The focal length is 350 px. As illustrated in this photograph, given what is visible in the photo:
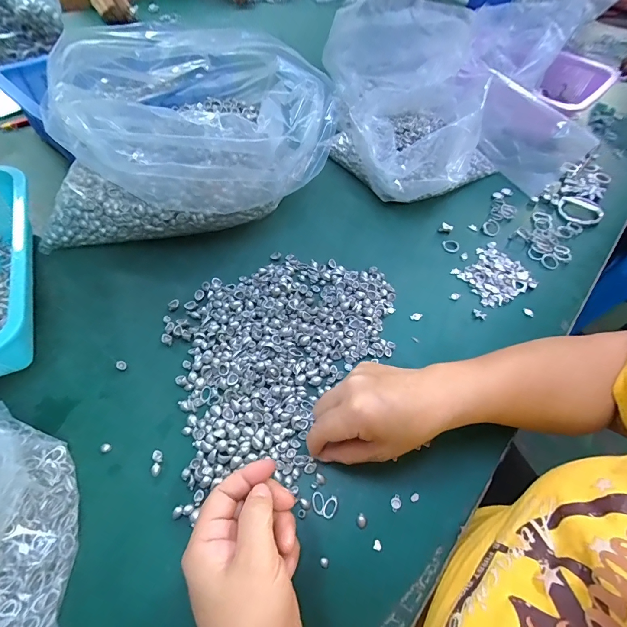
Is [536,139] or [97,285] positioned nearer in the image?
[97,285]

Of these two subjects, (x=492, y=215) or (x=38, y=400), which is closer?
(x=38, y=400)

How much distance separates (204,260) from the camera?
1.440 ft

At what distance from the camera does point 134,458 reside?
0.300 meters

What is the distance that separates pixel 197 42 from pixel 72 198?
0.232 m

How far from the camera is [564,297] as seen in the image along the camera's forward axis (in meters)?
0.421

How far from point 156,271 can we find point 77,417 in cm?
18.6

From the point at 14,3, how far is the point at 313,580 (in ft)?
3.045

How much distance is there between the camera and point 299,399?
33.2 centimetres

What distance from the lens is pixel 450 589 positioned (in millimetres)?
224

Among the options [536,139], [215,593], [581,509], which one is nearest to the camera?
[215,593]

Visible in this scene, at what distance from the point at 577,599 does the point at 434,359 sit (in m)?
0.219

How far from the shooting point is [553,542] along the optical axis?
0.663ft

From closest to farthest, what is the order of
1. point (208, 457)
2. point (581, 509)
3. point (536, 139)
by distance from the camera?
point (581, 509), point (208, 457), point (536, 139)

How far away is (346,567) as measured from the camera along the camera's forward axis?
26.2cm

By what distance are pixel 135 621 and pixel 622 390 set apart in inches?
15.79

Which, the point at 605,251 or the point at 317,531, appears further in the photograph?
the point at 605,251

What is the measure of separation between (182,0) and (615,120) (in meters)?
1.094

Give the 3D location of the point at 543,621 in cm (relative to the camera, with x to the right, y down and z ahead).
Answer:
(11.6, 15.6, 17.2)

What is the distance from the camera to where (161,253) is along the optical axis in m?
0.444

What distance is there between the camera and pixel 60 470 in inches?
11.02

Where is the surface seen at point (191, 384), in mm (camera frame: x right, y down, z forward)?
(-119, 69, 337)

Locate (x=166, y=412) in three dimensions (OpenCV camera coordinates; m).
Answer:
(-0.139, 0.093, 0.325)
